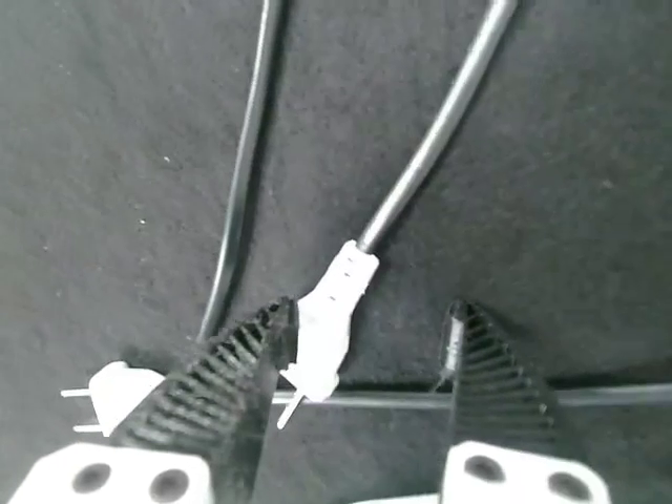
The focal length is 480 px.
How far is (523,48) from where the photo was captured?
0.10 meters

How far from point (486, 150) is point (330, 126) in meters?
0.04

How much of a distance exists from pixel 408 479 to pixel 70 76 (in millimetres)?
147

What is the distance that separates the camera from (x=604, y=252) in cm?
10.9

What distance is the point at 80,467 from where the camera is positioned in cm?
7.3

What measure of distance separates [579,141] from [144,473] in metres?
0.10

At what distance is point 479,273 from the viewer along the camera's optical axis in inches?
4.61

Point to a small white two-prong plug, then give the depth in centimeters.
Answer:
(329,322), 12.5 centimeters

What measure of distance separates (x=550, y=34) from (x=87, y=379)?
167 mm

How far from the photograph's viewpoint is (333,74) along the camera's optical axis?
112mm

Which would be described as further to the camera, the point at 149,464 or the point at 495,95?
the point at 495,95

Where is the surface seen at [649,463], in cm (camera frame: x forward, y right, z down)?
(12.0, 8.1, 5.6)

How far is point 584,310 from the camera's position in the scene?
0.372 ft

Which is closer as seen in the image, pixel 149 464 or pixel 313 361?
pixel 149 464

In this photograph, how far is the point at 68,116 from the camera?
0.434ft

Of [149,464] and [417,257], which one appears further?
[417,257]

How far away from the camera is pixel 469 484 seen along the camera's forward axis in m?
0.07

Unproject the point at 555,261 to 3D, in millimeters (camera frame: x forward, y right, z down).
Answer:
(112, 53, 4)
